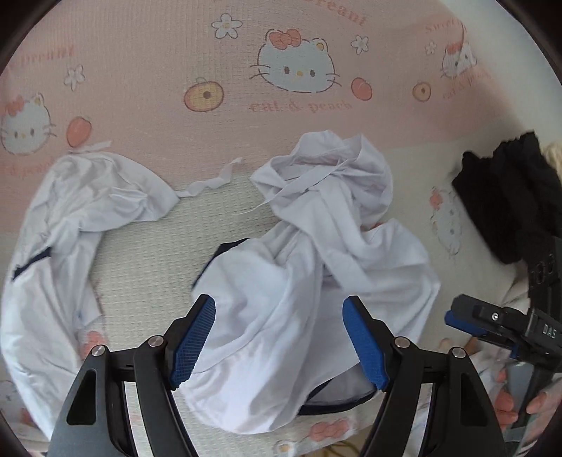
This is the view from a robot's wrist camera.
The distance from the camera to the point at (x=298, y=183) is 8.7 in.
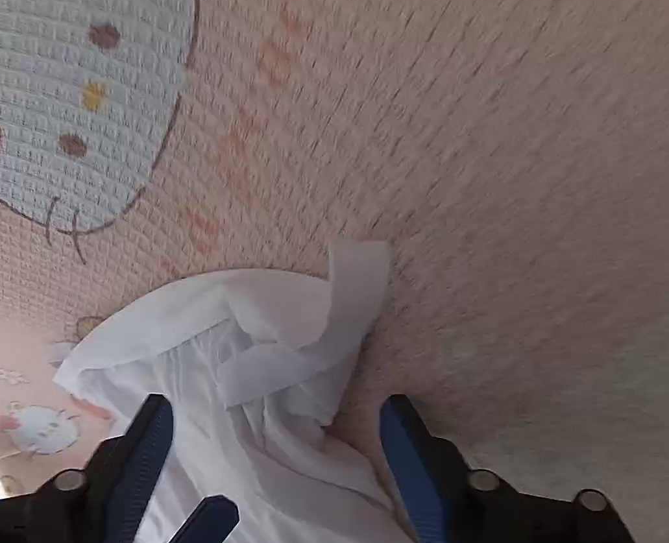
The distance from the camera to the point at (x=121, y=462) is 2.9 in.
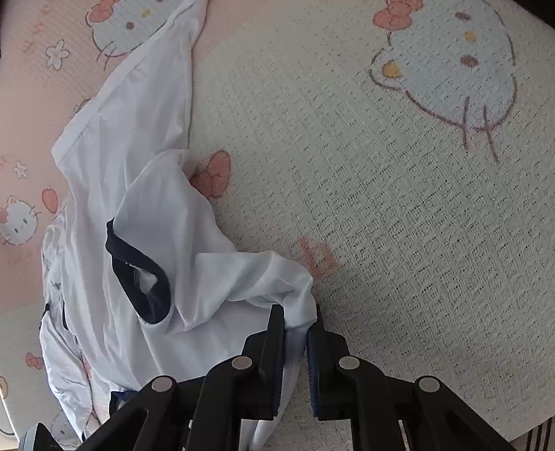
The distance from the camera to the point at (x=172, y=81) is 8.8 in.
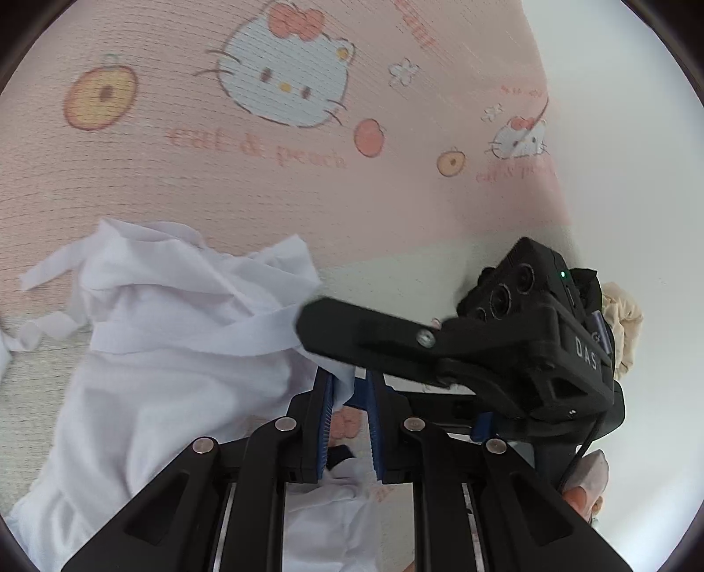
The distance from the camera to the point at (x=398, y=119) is 12.3 in.
